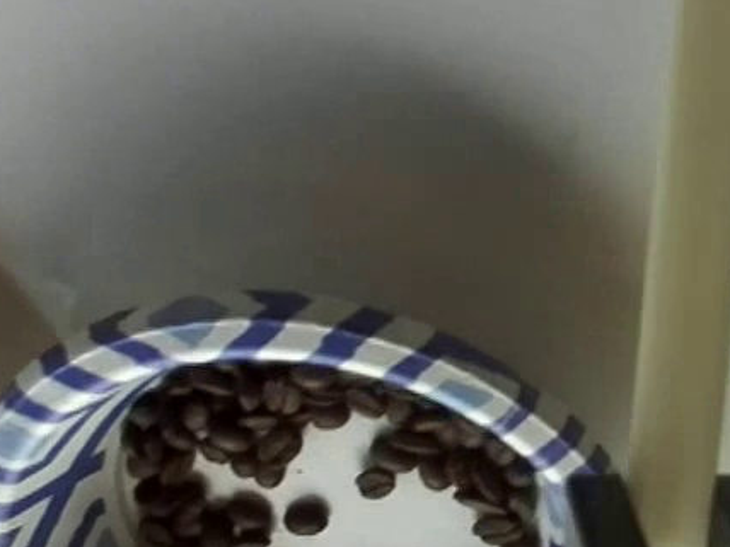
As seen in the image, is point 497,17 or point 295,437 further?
point 295,437

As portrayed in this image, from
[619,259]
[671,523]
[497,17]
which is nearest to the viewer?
[671,523]

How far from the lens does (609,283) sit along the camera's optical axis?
253 millimetres

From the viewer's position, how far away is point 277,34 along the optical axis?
0.238 metres

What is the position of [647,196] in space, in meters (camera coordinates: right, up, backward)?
(0.055, 0.015, -0.242)

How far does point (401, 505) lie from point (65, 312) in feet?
0.286

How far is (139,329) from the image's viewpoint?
22.2 centimetres

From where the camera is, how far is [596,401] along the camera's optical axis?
0.268 m

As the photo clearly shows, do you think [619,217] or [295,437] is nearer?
[619,217]

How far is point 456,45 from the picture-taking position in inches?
9.18

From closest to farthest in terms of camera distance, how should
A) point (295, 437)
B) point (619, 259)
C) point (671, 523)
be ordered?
point (671, 523) < point (619, 259) < point (295, 437)

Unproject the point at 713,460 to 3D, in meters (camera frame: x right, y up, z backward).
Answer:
(0.045, -0.024, -0.158)

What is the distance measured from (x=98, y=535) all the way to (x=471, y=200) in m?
0.118

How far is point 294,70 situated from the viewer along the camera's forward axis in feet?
0.791

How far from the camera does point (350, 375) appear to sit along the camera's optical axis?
0.880 ft

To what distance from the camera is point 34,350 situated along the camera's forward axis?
0.289m

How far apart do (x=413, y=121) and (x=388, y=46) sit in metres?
0.015

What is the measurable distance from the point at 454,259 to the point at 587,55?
50mm

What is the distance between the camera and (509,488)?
0.273 metres

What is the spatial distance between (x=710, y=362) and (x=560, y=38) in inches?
3.57

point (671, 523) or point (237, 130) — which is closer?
point (671, 523)

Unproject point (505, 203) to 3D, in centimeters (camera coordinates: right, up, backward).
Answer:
(2.8, 1.4, -24.7)

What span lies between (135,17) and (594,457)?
119 millimetres
